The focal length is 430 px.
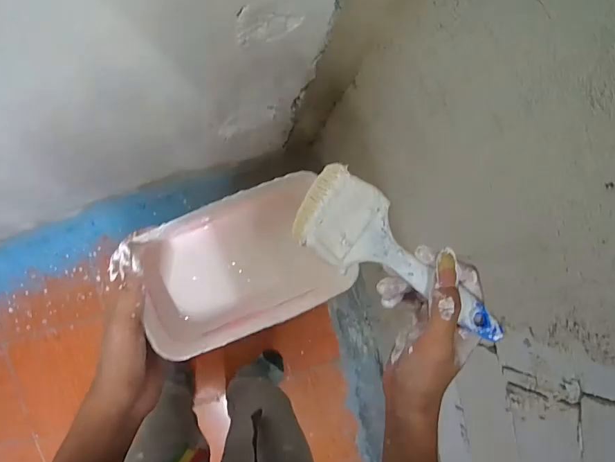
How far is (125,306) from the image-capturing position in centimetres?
29.6

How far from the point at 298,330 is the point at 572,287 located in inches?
37.58

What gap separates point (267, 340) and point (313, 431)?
346 millimetres

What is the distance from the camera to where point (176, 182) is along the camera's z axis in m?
1.209

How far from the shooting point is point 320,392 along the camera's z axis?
1287 millimetres

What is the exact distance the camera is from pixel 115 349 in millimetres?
288

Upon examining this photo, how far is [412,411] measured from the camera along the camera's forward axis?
0.995 feet

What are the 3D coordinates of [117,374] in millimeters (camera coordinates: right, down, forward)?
(-144, 108, 288)

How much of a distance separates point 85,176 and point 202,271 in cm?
68.7

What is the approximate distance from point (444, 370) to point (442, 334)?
0.035 m

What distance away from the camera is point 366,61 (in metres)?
0.786

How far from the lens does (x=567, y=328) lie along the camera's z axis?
1.576 feet

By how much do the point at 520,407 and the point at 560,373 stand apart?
0.525 ft

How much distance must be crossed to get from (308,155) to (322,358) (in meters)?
0.628

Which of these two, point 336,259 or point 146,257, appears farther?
point 146,257

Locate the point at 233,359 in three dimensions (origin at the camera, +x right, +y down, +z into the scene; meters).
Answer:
(-0.227, 0.400, 1.271)

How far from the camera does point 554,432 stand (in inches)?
21.40

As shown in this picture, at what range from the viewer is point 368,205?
0.310m

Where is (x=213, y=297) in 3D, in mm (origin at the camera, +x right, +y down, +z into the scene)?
(-89, 63, 397)

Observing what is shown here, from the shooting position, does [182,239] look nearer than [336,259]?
No
